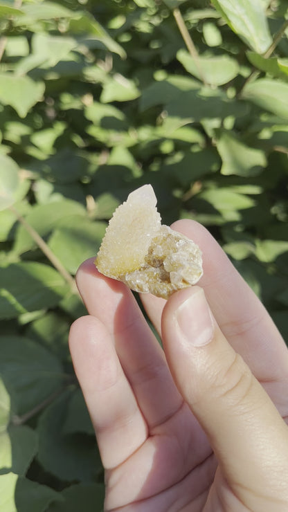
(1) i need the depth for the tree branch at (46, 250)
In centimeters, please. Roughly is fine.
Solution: The depth is 53 cm.
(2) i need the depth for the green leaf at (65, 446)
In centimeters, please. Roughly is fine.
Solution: The depth is 55 cm.
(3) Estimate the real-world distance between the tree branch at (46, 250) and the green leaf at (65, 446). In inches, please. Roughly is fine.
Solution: It's about 6 in.
